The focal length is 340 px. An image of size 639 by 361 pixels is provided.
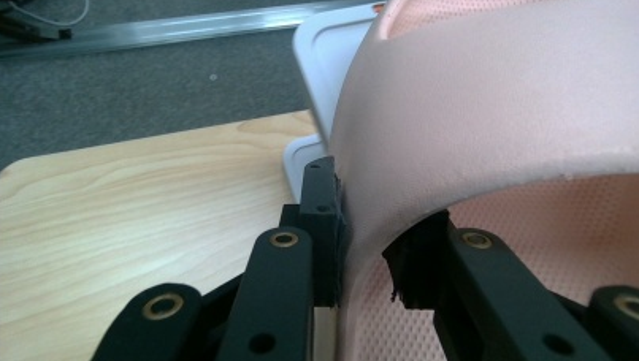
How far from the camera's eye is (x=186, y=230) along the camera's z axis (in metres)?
0.30

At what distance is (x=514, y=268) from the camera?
0.07 m

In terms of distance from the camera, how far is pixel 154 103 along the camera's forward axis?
1.01 meters

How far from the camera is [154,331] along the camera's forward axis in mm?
54

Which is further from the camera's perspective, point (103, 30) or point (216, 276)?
point (103, 30)

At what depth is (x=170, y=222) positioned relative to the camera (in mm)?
299

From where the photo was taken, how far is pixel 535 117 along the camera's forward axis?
0.07m

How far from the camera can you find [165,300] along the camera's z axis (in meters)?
0.06

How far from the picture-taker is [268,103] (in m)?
1.05

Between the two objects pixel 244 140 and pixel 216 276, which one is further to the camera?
pixel 244 140

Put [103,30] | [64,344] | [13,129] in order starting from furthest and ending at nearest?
[103,30]
[13,129]
[64,344]

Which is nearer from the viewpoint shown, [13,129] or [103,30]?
[13,129]

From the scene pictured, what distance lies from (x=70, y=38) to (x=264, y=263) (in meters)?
1.30

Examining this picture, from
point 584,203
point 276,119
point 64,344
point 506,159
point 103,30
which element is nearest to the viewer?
point 506,159

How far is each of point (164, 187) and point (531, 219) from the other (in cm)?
28.1

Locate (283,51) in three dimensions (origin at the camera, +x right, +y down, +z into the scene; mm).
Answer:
(-119, -421, 1120)

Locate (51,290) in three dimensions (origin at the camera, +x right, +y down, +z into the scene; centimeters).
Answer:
(-21.2, 8.7, 27.1)

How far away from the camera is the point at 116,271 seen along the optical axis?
0.28 meters

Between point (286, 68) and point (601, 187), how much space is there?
3.388ft

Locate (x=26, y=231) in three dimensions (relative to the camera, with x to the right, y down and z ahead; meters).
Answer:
(-0.241, 0.042, 0.281)

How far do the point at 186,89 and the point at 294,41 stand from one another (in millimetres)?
971

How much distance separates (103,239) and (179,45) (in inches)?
37.71

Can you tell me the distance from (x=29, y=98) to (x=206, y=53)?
1.663 ft
